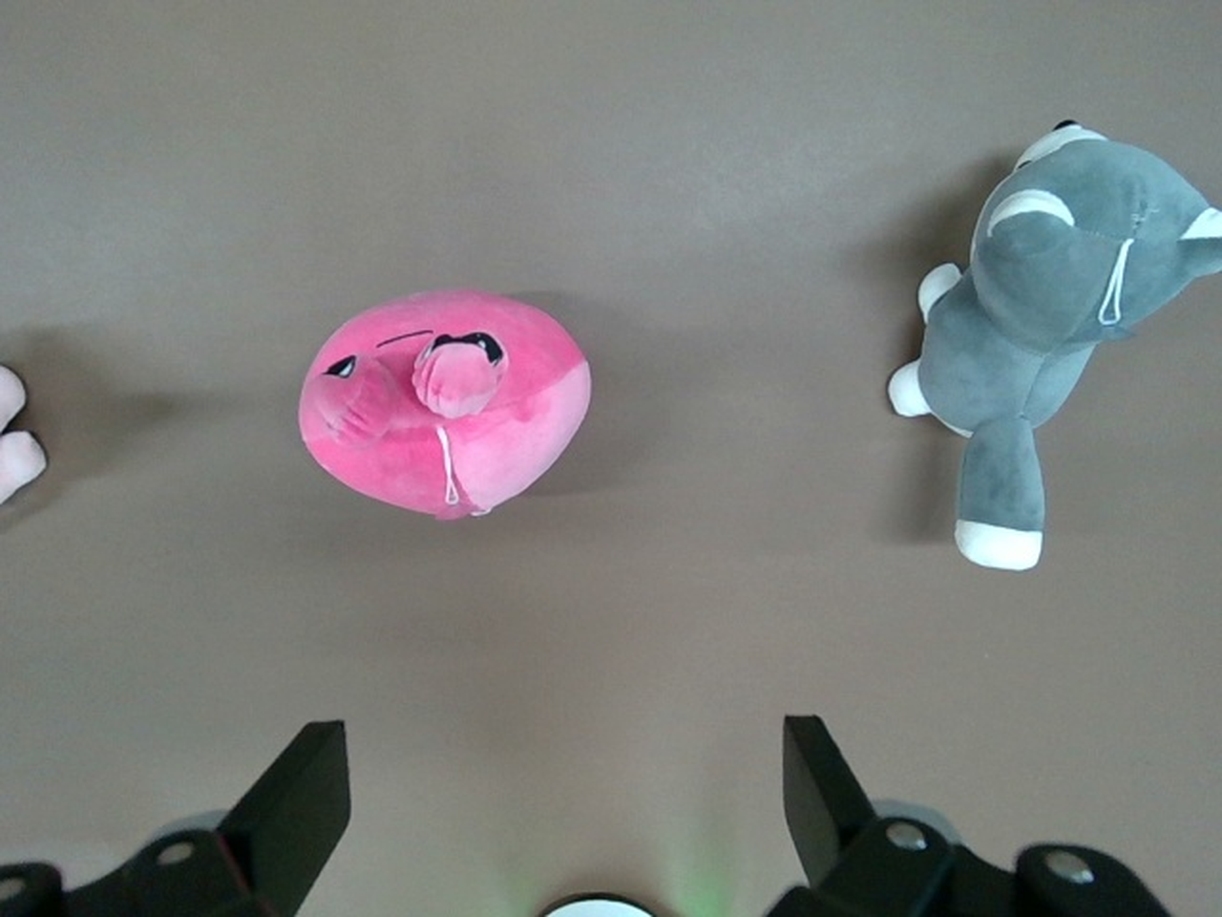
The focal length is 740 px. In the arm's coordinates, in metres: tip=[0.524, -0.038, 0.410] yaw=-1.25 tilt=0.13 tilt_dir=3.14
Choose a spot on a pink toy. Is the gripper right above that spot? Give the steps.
Pink toy: pixel (445, 405)
Going straight down, the gripper lands at: (618, 409)
Offset right in the picture ≈ -0.083 m
Offset up in the picture ≈ 0.035 m
Picture right, in the arm's axes = (cos(yaw), sin(yaw)) = (cos(-1.25), sin(-1.25)) = (0.315, -0.949)
Picture up, in the arm's axes = (-sin(yaw), cos(yaw)) = (0.949, 0.315)
Move = offset right · picture right + offset up · picture up = -0.083 · (0.315, -0.949) + 0.035 · (0.949, 0.315) = (0.007, 0.090) m
Goal = tip + move = (0.524, -0.038) + (0.007, 0.090) = (0.531, 0.052) m
Length of the move = √(0.007² + 0.090²) = 0.090 m
Lined up (within 0.02 m)? 0.090 ≥ 0.02, so no
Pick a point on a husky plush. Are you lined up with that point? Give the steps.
Husky plush: pixel (1039, 316)
Going straight down, the gripper lands at: (618, 409)
Offset right in the picture ≈ 0.246 m
Offset up in the picture ≈ 0.074 m
Picture right, in the arm's axes = (cos(yaw), sin(yaw)) = (cos(-1.25), sin(-1.25)) = (0.315, -0.949)
Picture up, in the arm's axes = (-sin(yaw), cos(yaw)) = (0.949, 0.315)
Move = offset right · picture right + offset up · picture up = 0.246 · (0.315, -0.949) + 0.074 · (0.949, 0.315) = (0.148, -0.210) m
Goal = tip + move = (0.524, -0.038) + (0.148, -0.210) = (0.672, -0.248) m
Length of the move = √(0.148² + (-0.210)²) = 0.257 m
Lined up (within 0.02 m)? 0.257 ≥ 0.02, so no
